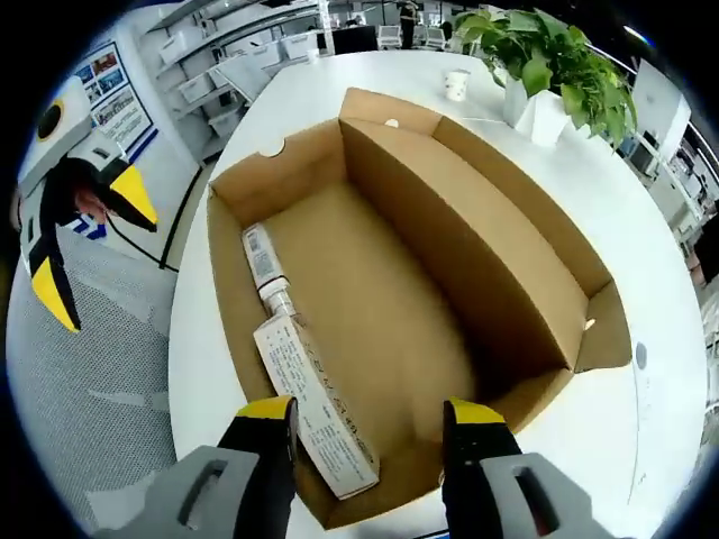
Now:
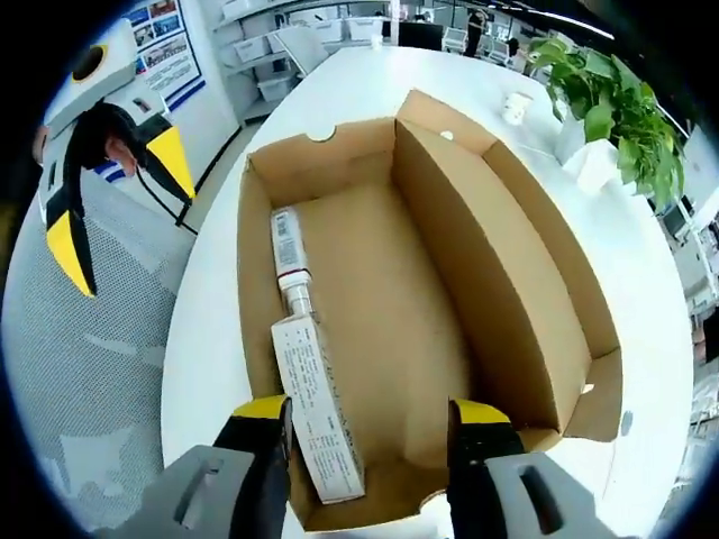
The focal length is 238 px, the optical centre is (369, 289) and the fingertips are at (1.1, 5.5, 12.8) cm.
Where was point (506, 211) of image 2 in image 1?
[467, 181]
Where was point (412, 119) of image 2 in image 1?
[355, 115]
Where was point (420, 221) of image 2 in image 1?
[384, 208]
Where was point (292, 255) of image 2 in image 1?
[267, 266]
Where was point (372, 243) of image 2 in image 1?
[342, 239]
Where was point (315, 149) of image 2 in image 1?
[270, 165]
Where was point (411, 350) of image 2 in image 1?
[400, 331]
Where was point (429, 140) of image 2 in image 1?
[376, 132]
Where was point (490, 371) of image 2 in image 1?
[484, 334]
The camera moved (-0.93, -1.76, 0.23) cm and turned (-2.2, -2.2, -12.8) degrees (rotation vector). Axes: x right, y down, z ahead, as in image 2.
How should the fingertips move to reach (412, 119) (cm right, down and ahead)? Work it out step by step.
Match in image 1: (355, 115)
Lens distortion: too large to triangulate
Estimated depth ≈ 19.7 cm
Right of the camera ≈ 4.5 cm
Down from the camera ≈ -17.6 cm
From the fingertips = (right, down, depth) - fingertips = (4.5, -17.6, 19.7) - (1.1, 5.5, 12.8) = (3.4, -23.1, 6.9) cm
If I closed now, would that point be between the fingertips? no
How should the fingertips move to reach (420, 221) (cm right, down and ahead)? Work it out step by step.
Match in image 1: (384, 208)
Lens distortion: small
Corrected for the turn = (384, 208) rotated by (2.2, 2.2, 12.8) degrees = (412, 204)
Parallax in y = 204 - 221 = -17 px
Pixels from centre = 204 - 289 = -85 px
Depth = (focal length · move down - pixels from centre · move ahead) / parallax = (238 · (-1.76) - (-85) · 0.23) / (-17) = (-418.88 - (-19.55)) / (-17) = -399.33 / (-17) = 23.5 cm
Right of the camera ≈ 5.3 cm
Down from the camera ≈ -7.0 cm
From the fingertips = (right, down, depth) - fingertips = (5.3, -7.0, 23.5) - (1.1, 5.5, 12.8) = (4.2, -12.5, 10.7) cm
If I closed now, would that point be between the fingertips? no
